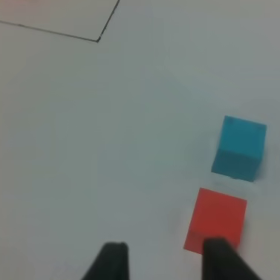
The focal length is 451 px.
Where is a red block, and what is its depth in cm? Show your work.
Location: (217, 219)
Endpoints: (191, 218), (242, 231)
Span in the image = sqrt((242 - 191)**2 + (231 - 218)**2) = 53 px
True span ~ 4.1 cm
Distance from the camera = focal length * true span / span in the image = 451 * 4.1 / 53 = 34.9 cm
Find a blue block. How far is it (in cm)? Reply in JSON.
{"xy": [241, 146], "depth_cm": 40.2}
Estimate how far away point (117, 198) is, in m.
0.406
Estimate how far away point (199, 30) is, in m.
0.562
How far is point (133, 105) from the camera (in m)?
0.477
